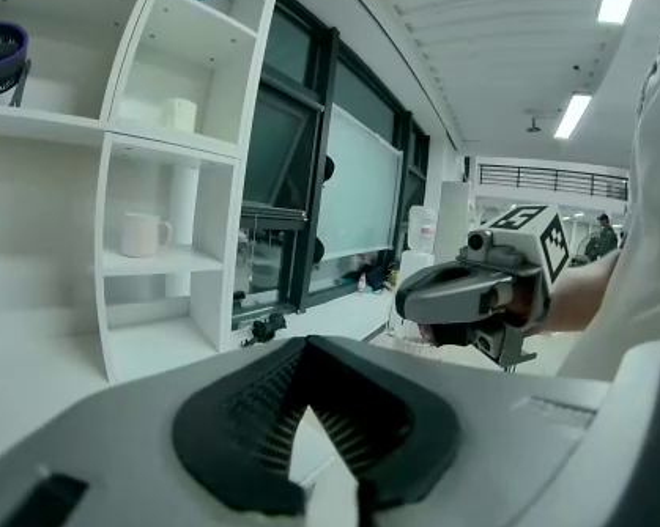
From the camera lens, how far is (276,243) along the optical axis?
5.304 feet

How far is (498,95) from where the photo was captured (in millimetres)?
2265

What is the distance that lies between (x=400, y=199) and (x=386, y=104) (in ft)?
3.83

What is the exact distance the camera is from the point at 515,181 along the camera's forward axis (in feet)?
20.33

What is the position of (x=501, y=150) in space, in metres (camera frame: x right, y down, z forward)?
(3.369, -2.022, 3.808)

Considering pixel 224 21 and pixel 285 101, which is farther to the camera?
pixel 285 101

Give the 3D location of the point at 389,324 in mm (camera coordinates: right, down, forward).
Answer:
(629, 649, 2508)

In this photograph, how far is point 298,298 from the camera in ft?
5.65

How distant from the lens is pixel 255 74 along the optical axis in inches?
17.23

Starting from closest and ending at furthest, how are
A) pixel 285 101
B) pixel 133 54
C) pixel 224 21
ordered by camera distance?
pixel 133 54, pixel 224 21, pixel 285 101

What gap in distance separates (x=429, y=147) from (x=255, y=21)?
376.1 centimetres

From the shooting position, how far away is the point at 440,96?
98.61 inches

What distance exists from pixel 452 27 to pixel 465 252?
2476 millimetres

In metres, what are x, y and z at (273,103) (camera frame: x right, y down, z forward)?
(-0.325, -0.969, 1.204)

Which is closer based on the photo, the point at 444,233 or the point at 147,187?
the point at 147,187

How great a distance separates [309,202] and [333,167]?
374mm

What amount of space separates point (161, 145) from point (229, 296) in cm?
37.1

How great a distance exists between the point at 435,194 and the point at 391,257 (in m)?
1.38

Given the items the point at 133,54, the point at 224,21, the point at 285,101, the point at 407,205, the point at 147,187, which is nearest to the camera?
the point at 133,54

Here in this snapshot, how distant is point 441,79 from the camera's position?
7.213ft

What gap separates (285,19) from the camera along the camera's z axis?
43.91 inches

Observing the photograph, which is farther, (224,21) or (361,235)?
(361,235)

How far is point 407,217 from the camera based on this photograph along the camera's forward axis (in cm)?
323.8
